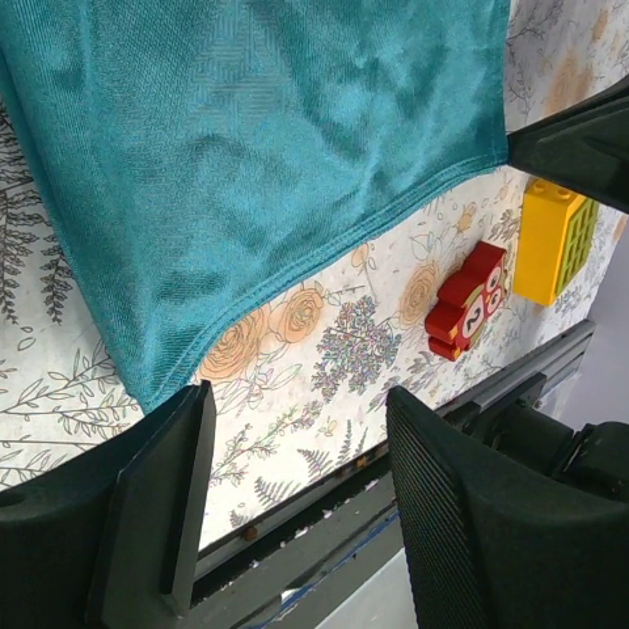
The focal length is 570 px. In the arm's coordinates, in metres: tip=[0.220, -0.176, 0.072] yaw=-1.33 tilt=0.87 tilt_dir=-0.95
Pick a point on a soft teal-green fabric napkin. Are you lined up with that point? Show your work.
Soft teal-green fabric napkin: pixel (241, 130)
Going straight down, the gripper lands at: (171, 316)
Gap right in the picture ≈ 0.039 m
Gap up in the picture ≈ 0.049 m
Picture right, in the arm's axes = (cos(yaw), sin(yaw)) = (cos(-1.33), sin(-1.33)) = (0.238, -0.971)
Picture up, in the arm's axes = (-sin(yaw), cos(yaw)) = (0.971, 0.238)
Move = gap right · picture right + gap up · picture up = 0.039 · (0.238, -0.971) + 0.049 · (0.971, 0.238) = (0.057, -0.026) m
Goal = tip + move = (0.220, -0.176) + (0.057, -0.026) = (0.277, -0.202) m
Distance to move = √(0.057² + (-0.026)²) = 0.063 m
Lined up (within 0.02 m)? 0.063 ≥ 0.02, so no
